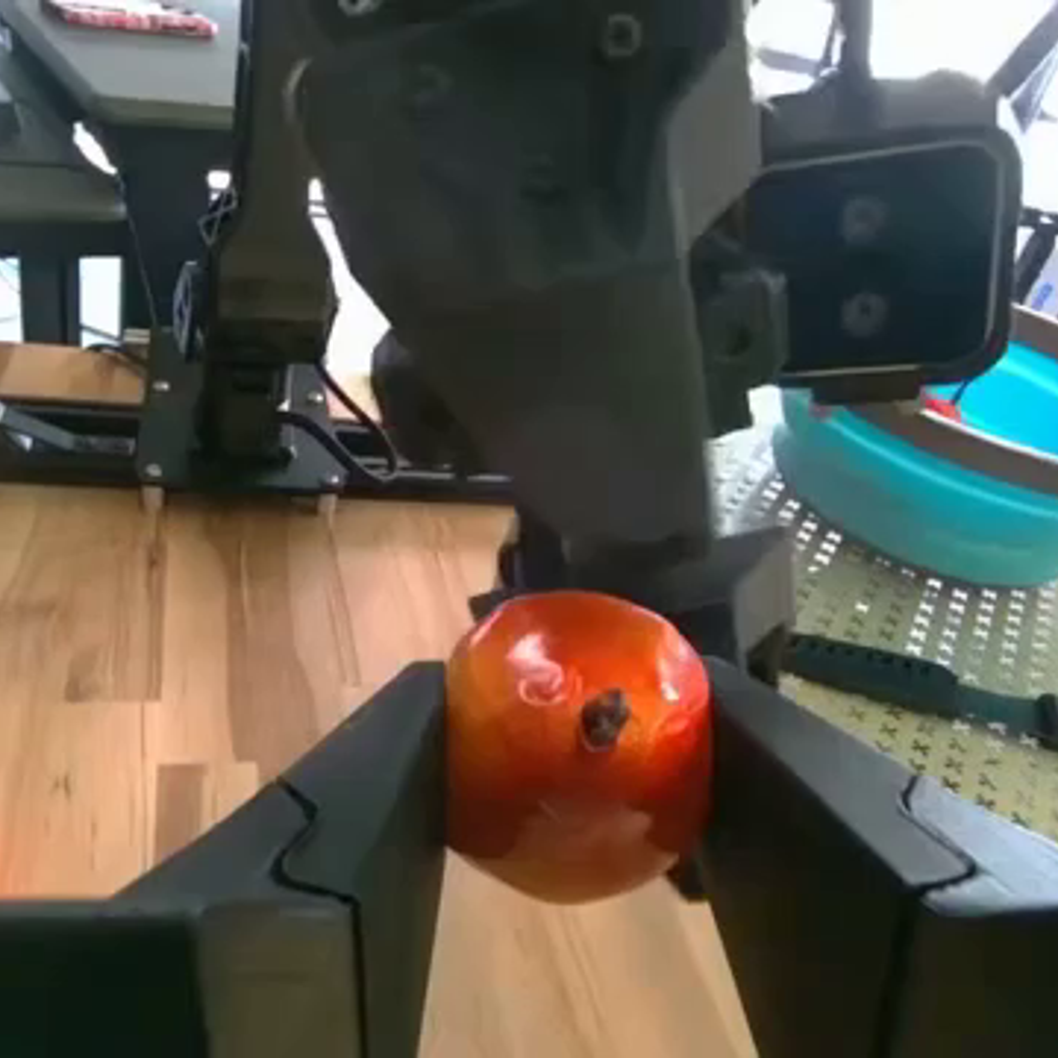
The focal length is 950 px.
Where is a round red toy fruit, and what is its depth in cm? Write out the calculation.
Location: (574, 671)
Opposite edges: (578, 592), (578, 900)
Span in the image = 900 − 592 = 308 px
True span ≈ 3.0 cm
Distance from the camera = focal length × true span ÷ span in the image = 950 × 3.0 ÷ 308 = 9.3 cm
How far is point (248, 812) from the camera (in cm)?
6.8
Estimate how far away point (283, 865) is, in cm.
6.0
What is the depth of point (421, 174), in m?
0.12
